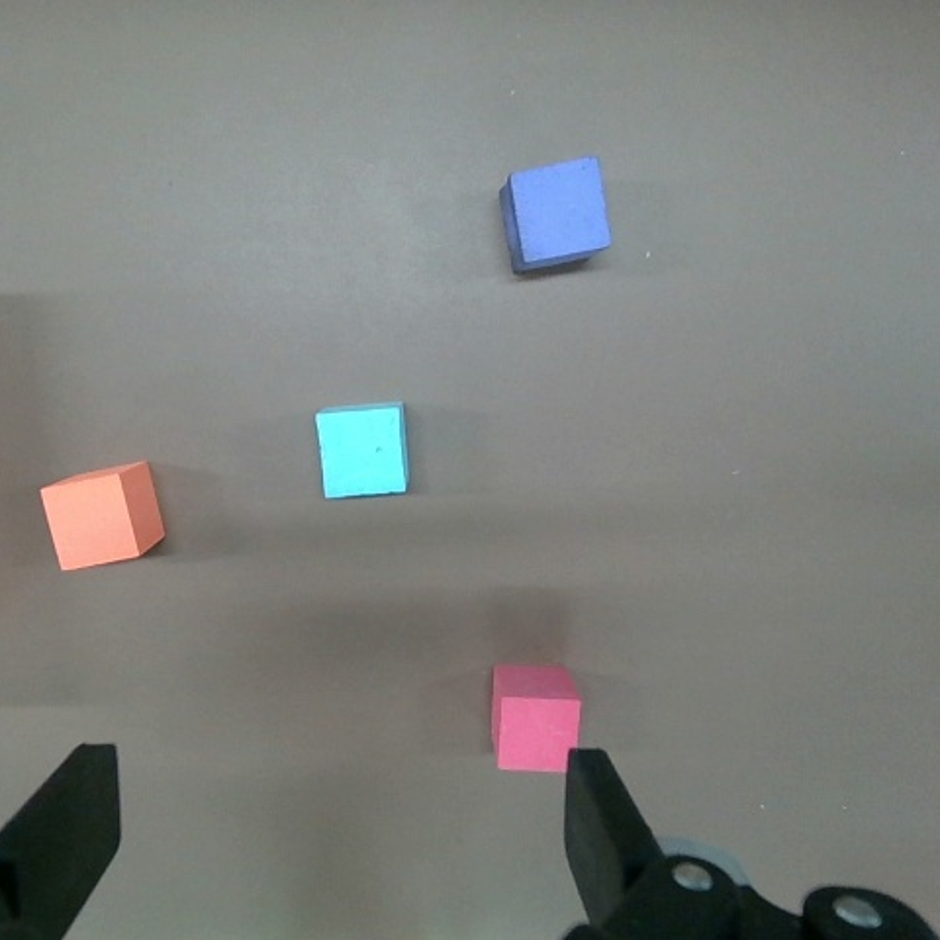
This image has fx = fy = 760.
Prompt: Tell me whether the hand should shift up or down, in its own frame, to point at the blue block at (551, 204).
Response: Up

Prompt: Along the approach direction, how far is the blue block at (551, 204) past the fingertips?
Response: 35.2 cm

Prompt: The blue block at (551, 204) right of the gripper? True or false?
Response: True

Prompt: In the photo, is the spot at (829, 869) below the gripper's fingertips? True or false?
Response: True

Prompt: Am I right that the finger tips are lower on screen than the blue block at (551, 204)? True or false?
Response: True

